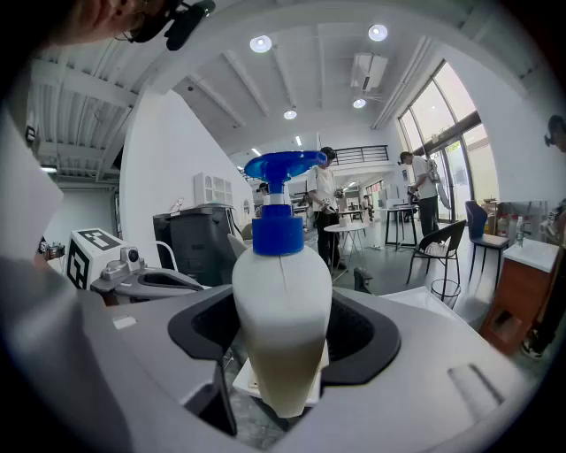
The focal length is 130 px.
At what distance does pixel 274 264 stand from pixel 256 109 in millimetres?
7118

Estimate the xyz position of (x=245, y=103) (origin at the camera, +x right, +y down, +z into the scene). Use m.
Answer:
(-1.602, -5.107, 4.435)

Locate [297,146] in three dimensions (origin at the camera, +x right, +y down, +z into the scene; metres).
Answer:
(0.745, -3.972, 6.340)

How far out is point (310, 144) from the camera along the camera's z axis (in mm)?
6188

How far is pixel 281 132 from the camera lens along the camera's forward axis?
5.655 m

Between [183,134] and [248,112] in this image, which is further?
[248,112]

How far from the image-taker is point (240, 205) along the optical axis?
12.775ft

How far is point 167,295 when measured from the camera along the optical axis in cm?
10.9

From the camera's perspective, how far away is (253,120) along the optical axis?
547.7cm

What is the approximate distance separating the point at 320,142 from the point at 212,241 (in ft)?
21.408

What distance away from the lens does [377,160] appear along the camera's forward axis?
495.2 centimetres

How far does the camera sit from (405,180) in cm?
401.9

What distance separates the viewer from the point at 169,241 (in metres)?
1.076

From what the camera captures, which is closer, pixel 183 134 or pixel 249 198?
pixel 183 134

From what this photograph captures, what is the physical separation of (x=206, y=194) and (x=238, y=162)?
576.4cm

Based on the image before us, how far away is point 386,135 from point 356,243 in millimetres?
5694

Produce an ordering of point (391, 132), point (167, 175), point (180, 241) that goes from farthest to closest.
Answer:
point (391, 132), point (167, 175), point (180, 241)
